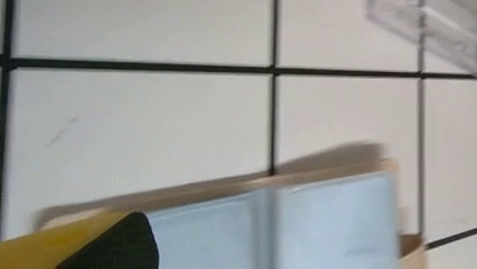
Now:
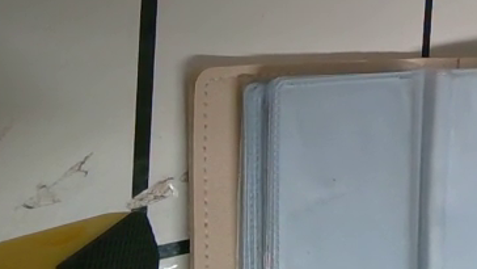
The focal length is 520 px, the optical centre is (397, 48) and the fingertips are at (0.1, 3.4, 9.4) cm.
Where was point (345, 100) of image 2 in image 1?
[184, 228]
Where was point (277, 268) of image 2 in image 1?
out of view
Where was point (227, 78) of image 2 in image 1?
[73, 222]
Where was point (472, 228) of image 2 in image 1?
out of view
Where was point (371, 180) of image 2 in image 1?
out of view
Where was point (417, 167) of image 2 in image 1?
out of view
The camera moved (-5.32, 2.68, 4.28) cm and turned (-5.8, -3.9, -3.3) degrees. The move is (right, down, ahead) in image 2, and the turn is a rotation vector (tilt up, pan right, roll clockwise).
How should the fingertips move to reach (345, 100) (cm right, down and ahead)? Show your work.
Match in image 1: (184, 228)
Lens distortion: small
With the camera's turn undone = (184, 228) rotated by (5.8, 3.9, 3.3) degrees = (222, 156)
Shift in x = 222 - 345 = -123 px
Pixels from centre = 222 - 397 = -175 px
Depth = (focal length · move right - pixels from centre · move ahead) / shift = (520 · (-5.32) - (-175) · 4.28) / (-123) = (-2766.4 - (-749)) / (-123) = -2017.4 / (-123) = 16.4 cm
Right of the camera = (x - centre x) · depth / focal length = (345 - 397) · 16.4 / 520 = -1.6 cm
Down from the camera = (y - centre y) · depth / focal length = (100 - 48) · 16.4 / 520 = 1.6 cm
From the fingertips = (right, down, depth) - fingertips = (-1.6, 1.6, 16.4) - (0.1, 3.4, 9.4) = (-1.7, -1.8, 7.0) cm
If I closed now, would that point be between the fingertips? no
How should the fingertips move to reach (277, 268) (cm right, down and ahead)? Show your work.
Match in image 1: out of view, so can't triangulate
Estimated depth ≈ 14.9 cm
Right of the camera = (x - centre x) · depth / focal length = (277 - 397) · 14.9 / 520 = -3.4 cm
Down from the camera = (y - centre y) · depth / focal length = (268 - 48) · 14.9 / 520 = 6.3 cm
From the fingertips = (right, down, depth) - fingertips = (-3.4, 6.3, 14.9) - (0.1, 3.4, 9.4) = (-3.5, 2.9, 5.5) cm
If I closed now, would that point be between the fingertips? no
